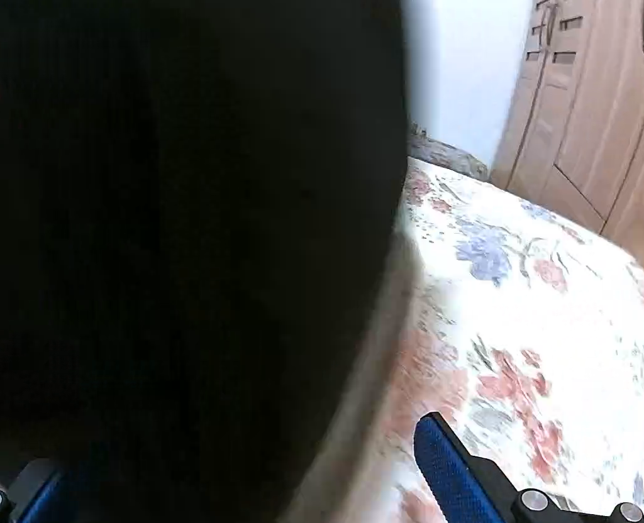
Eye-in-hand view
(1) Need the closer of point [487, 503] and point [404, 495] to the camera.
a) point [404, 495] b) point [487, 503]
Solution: b
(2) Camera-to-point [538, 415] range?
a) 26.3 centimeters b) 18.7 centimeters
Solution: b
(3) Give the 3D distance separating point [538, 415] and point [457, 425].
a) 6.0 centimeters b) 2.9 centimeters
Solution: a
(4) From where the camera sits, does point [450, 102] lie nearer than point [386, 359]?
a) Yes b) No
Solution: b
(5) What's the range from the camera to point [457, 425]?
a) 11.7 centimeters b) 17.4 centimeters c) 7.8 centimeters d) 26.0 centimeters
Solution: b
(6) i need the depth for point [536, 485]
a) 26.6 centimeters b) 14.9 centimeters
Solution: b
